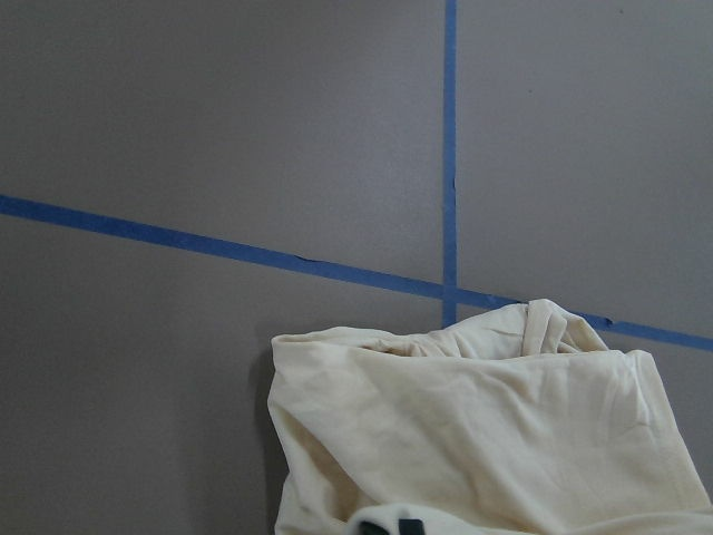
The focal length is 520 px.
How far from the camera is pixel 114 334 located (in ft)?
0.862

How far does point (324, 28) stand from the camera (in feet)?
1.217

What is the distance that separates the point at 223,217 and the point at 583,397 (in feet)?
0.773

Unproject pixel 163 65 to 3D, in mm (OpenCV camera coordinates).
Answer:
(-120, -127, 319)

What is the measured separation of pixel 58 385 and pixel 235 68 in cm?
21.6

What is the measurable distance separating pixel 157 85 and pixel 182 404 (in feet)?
0.623

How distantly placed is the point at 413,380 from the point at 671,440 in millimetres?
173

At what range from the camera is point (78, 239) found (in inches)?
10.69

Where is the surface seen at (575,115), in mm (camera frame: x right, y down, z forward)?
(182, -129, 431)

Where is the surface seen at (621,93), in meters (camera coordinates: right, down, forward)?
(0.236, -0.159, 0.462)

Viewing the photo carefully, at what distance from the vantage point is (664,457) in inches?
12.25

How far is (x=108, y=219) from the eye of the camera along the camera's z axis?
0.918 ft

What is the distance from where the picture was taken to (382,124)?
362 millimetres

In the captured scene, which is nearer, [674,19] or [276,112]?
[276,112]

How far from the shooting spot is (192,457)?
256mm

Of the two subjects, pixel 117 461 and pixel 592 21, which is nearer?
pixel 117 461

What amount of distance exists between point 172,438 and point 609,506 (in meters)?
0.247

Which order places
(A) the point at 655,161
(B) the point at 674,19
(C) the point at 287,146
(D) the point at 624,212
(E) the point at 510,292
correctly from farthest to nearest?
(B) the point at 674,19 > (A) the point at 655,161 > (D) the point at 624,212 > (E) the point at 510,292 > (C) the point at 287,146

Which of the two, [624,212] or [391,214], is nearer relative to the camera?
[391,214]

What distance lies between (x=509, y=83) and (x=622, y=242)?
0.155 m

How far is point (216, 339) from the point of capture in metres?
0.279

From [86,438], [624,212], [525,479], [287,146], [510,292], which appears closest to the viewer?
[86,438]

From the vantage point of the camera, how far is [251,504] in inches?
10.17
